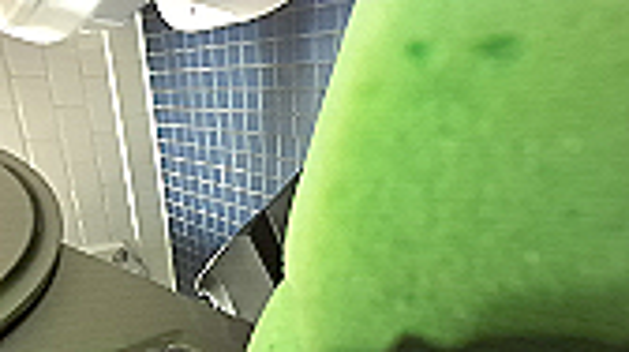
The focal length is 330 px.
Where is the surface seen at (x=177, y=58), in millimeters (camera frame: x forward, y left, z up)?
(933, 365, 346)

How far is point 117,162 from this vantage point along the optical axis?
3.352 ft

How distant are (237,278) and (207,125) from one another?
20.63 inches

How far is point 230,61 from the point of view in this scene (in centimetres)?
81.2

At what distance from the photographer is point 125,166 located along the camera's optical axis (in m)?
1.041

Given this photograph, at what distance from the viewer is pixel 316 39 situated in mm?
658

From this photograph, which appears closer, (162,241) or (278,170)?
(278,170)

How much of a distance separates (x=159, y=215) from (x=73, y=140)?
1.189ft

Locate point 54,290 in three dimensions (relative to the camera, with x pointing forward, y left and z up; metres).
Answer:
(0.193, 0.150, -0.066)

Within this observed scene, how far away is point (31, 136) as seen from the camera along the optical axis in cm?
84.1

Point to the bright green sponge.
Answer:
(469, 189)

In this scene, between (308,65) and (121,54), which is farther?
(121,54)

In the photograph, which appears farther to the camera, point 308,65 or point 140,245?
point 140,245

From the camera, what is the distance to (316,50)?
0.664 meters

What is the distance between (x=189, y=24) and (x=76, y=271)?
0.723m

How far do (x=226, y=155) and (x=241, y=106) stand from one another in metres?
0.150

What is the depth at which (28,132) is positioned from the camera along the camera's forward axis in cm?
83.3

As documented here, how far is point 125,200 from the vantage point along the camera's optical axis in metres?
1.060
